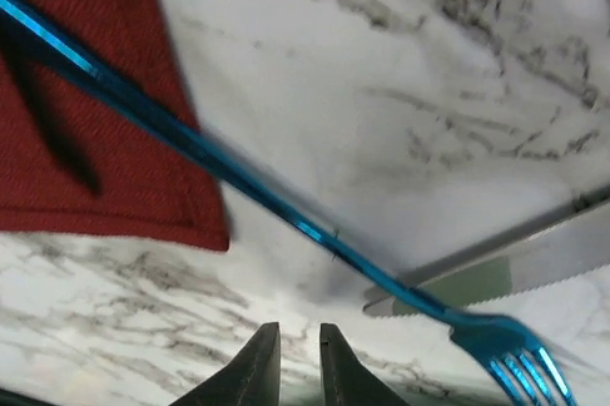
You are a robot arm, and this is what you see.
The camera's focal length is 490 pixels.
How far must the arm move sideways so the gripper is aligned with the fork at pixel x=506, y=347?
right by 67mm
